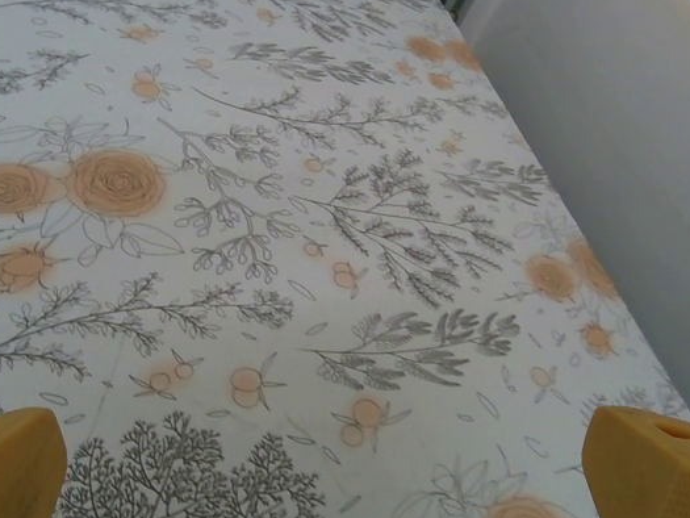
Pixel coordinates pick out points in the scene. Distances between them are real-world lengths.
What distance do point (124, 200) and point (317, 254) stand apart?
86mm

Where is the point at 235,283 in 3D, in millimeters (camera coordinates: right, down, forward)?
(-45, 10, 211)

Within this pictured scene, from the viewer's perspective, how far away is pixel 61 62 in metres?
0.247

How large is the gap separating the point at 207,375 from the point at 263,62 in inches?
7.81

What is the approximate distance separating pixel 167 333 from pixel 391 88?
0.729 feet

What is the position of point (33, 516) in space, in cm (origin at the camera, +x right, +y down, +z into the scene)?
(-5.2, 4.3, 8.4)

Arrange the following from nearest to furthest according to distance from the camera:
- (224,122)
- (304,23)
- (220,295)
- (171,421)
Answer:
(171,421) < (220,295) < (224,122) < (304,23)

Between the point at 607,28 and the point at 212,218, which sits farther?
the point at 607,28

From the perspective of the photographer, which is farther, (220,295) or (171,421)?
(220,295)

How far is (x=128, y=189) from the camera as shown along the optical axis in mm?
218

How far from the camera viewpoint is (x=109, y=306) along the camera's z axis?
0.186m

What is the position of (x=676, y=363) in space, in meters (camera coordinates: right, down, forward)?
(0.222, 0.070, 0.358)

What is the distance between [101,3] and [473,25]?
34.7 cm

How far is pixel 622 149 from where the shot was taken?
0.392m

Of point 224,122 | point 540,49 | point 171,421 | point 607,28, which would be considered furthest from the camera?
point 540,49

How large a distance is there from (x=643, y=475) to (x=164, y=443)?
137 mm

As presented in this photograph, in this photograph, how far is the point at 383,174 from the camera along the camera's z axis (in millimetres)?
283

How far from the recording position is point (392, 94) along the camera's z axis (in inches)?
13.07

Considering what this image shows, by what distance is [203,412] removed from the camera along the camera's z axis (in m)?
0.177

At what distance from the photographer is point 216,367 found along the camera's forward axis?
0.615ft

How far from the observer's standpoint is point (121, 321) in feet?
0.606

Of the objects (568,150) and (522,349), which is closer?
(522,349)

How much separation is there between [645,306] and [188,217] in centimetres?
32.5
